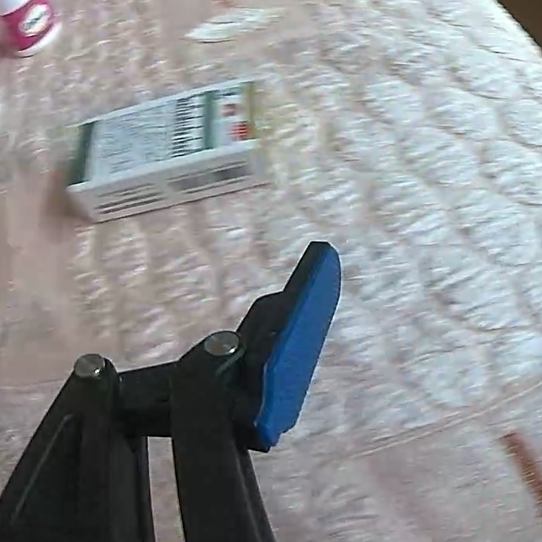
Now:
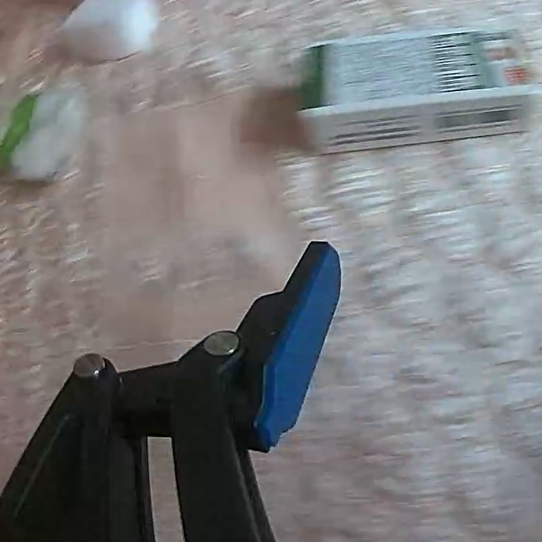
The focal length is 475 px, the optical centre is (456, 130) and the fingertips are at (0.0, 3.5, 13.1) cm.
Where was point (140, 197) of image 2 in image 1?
out of view
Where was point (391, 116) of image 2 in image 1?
[131, 186]
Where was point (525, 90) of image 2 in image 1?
[245, 146]
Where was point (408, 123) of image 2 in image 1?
[150, 190]
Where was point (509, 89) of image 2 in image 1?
[230, 146]
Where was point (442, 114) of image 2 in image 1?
[174, 179]
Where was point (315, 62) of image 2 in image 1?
[83, 140]
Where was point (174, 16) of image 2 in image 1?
[16, 97]
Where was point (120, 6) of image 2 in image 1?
out of view
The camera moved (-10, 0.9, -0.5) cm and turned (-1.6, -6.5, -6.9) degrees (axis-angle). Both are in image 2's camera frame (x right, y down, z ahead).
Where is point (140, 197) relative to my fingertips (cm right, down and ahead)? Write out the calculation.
Match in image 1: out of view, so can't triangulate
Estimated depth ≈ 19.1 cm
Right of the camera ≈ -15.3 cm
Down from the camera ≈ 3.2 cm
From the fingertips = (right, down, depth) - fingertips = (-15.3, 3.2, 19.1) - (0.0, 3.5, 13.1) = (-15.3, -0.3, 6.0) cm
Between the fingers? no
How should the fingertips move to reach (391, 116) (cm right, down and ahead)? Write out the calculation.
Match in image 1: (131, 186)
Lens distortion: too large to triangulate
Estimated depth ≈ 20.5 cm
Right of the camera = (x - centre x) * depth / focal length = (391 - 456) * 20.5 / 475 = -2.8 cm
Down from the camera = (y - centre y) * depth / focal length = (116 - 130) * 20.5 / 475 = -0.6 cm
From the fingertips = (right, down, depth) - fingertips = (-2.8, -0.6, 20.5) - (0.0, 3.5, 13.1) = (-2.8, -4.1, 7.4) cm
Between the fingers? no
